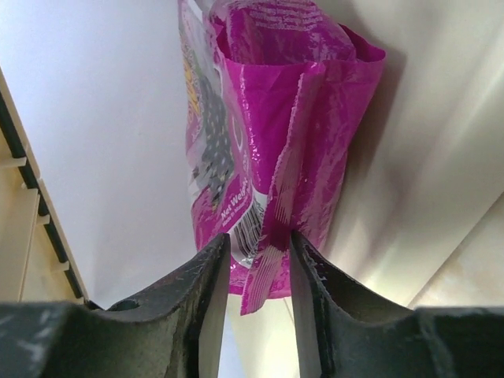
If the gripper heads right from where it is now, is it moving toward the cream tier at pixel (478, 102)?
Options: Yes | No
Yes
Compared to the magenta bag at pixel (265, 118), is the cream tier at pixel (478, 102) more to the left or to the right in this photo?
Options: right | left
right
